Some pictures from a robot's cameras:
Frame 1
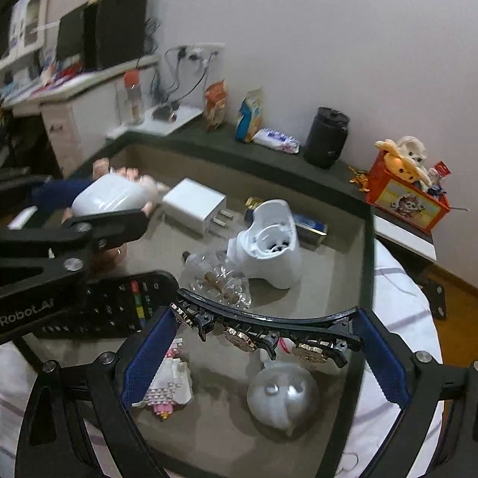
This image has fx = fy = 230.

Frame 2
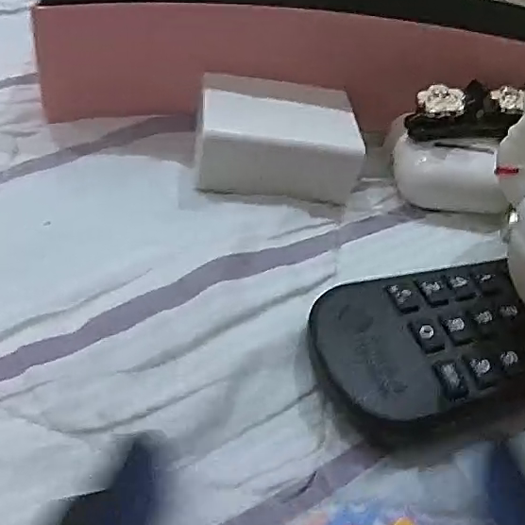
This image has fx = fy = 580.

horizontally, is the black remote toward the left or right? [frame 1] left
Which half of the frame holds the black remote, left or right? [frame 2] right
